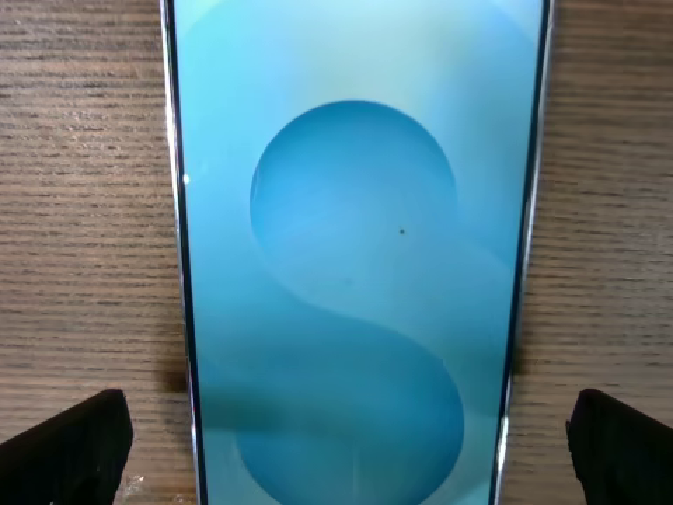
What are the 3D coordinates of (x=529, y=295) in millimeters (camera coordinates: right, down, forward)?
(45, 10, 103)

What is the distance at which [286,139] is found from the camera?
0.294 feet

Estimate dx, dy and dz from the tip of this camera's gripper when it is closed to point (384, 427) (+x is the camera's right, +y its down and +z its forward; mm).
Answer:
(8, 5, 7)

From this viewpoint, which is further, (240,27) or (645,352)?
(645,352)

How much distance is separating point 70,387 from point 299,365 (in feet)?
0.188

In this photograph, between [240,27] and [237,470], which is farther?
[237,470]

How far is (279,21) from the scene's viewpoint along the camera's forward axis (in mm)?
85

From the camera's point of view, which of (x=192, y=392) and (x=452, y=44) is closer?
(x=452, y=44)

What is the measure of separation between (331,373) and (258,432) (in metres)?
0.022

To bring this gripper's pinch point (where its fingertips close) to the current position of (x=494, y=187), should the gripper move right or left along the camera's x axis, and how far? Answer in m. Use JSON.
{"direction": "right", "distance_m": 0.029}

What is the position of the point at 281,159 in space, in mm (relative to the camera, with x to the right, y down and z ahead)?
(-11, -18, 90)

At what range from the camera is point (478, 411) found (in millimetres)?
102

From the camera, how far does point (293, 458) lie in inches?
4.10

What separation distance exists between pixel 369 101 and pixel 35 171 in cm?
7.3

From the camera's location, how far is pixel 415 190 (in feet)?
0.297

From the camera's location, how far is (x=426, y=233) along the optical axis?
0.092 meters

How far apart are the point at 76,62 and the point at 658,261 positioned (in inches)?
5.28

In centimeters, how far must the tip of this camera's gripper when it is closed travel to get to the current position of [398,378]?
1.3

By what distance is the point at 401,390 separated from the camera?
10.0cm

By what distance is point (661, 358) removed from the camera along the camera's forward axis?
0.349 feet

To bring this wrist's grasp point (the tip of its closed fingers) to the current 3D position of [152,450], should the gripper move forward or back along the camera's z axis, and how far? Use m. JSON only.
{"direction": "forward", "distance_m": 0.019}

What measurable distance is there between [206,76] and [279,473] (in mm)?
87

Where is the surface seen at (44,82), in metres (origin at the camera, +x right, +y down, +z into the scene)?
(-0.060, -0.035, 0.096)

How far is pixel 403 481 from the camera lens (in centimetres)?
10.5
